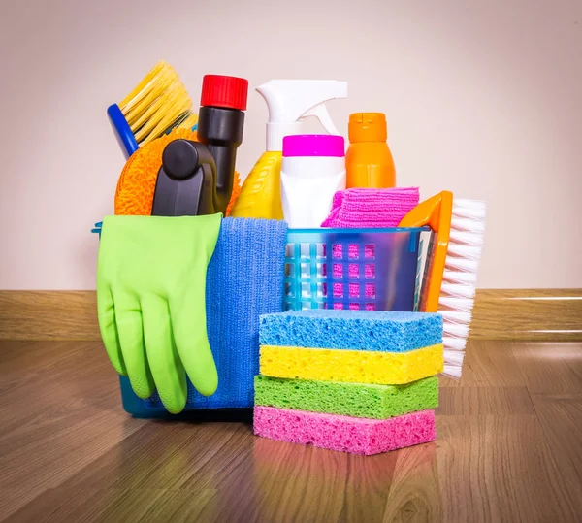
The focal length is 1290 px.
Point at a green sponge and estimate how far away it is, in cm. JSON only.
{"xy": [346, 397], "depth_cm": 122.0}
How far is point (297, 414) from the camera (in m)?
1.25
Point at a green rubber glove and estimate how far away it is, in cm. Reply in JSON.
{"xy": [157, 303], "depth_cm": 128.2}
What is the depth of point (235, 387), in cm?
133.7
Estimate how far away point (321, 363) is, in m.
1.23
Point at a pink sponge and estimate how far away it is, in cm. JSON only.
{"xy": [345, 429], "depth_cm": 122.1}
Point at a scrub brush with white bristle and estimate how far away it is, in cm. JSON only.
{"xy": [451, 267], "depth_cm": 141.5}
